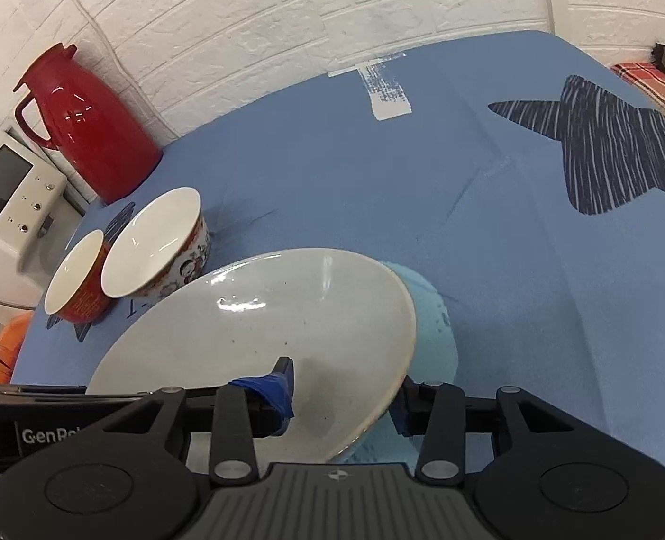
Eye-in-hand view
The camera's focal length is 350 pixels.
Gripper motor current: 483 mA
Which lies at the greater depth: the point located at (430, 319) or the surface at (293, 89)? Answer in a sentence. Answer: Comparing the surface at (293, 89) and the point located at (430, 319), the more distant object is the surface at (293, 89).
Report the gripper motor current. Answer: 483 mA
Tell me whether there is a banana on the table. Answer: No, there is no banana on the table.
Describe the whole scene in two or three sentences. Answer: A black gripper is holding a glossy off-white dish above a table covered with a blue cloth that has dark printed shapes on it. To the left are two bowl-like cups with patterned outsides and a red jug with a handle. A white brick-patterned wall runs along the back.
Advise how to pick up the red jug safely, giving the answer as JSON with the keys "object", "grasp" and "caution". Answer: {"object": "red jug", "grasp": "grip it firmly by the side handle", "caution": "keep it upright in case it holds hot liquid"}
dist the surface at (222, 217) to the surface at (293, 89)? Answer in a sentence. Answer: As the crow flies, the surface at (222, 217) to the surface at (293, 89) is 26 cm.
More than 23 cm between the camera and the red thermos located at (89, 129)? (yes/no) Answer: yes
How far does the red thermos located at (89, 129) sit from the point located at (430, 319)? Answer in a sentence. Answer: Going straight from the point located at (430, 319) to the red thermos located at (89, 129) covers 54 cm.
